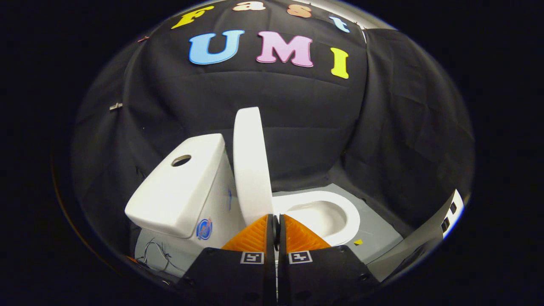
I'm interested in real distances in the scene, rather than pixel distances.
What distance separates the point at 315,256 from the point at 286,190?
1.132 meters

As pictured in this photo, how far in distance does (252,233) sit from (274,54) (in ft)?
2.946

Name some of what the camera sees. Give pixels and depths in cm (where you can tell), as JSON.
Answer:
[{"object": "blue sticker", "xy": [204, 229]}, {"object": "tank", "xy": [182, 186]}, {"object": "bowl", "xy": [335, 214], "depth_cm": 53.2}]

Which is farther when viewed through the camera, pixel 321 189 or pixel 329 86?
pixel 321 189

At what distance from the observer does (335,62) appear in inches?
26.76

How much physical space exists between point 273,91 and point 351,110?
2.217 ft

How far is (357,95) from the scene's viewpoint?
2.904 ft

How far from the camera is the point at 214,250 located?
6.6 centimetres

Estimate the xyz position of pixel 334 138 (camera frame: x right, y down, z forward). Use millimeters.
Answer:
(486, -187, 1060)

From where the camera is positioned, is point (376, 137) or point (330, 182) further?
point (330, 182)

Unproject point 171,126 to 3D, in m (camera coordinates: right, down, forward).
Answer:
(-0.607, -0.220, 0.630)

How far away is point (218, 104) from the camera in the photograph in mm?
660

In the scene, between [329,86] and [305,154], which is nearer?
[329,86]

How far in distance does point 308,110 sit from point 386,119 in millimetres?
662

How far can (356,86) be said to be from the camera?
83.4 cm

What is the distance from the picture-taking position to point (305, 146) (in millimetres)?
1010

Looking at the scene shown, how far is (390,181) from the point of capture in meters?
0.849

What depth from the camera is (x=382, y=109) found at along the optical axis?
80.4 cm
